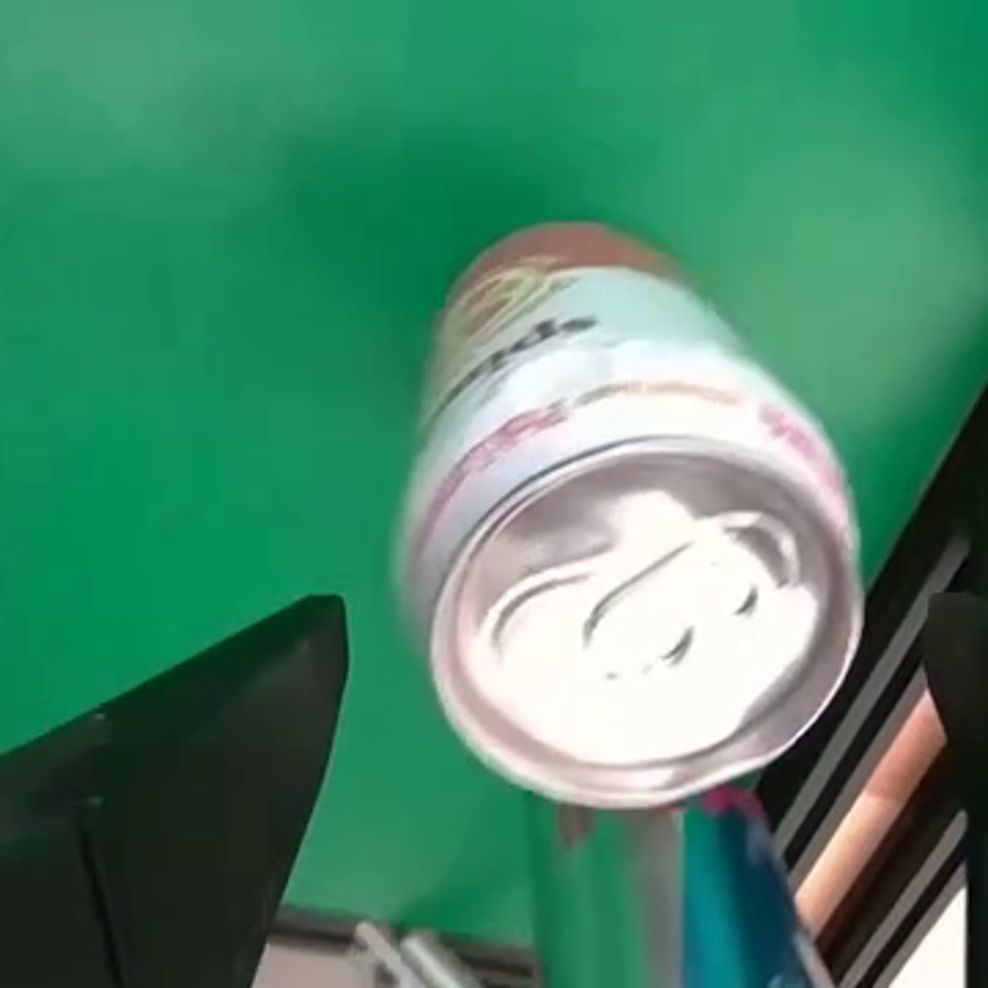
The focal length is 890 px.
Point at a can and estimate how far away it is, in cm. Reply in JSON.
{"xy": [635, 591], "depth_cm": 11.5}
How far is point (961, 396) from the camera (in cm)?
24.2
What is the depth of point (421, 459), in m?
0.130
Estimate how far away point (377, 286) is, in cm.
21.6
